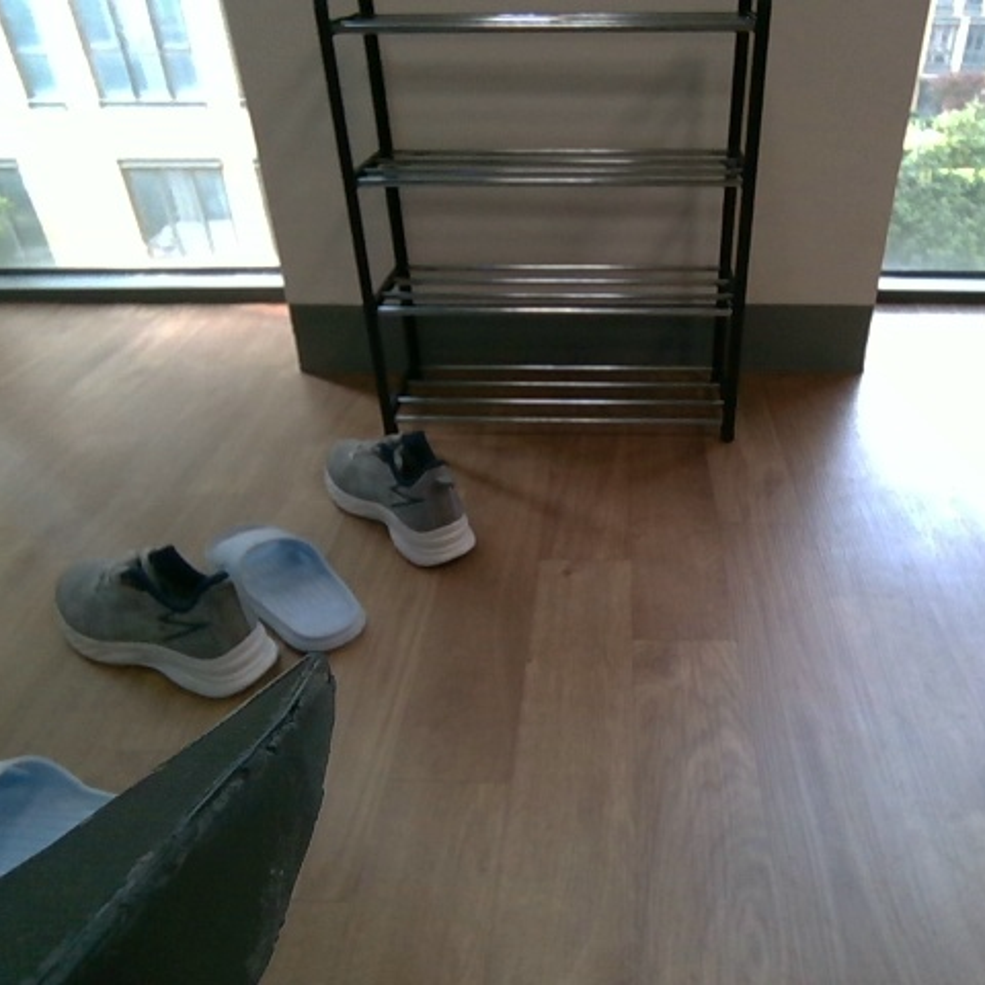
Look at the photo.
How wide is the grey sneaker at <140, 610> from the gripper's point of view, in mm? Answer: roughly 106 mm
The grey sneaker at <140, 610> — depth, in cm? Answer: roughly 74.9 cm
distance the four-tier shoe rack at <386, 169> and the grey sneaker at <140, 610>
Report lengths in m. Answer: roughly 0.683 m
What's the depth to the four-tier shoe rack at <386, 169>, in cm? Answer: roughly 112.0 cm
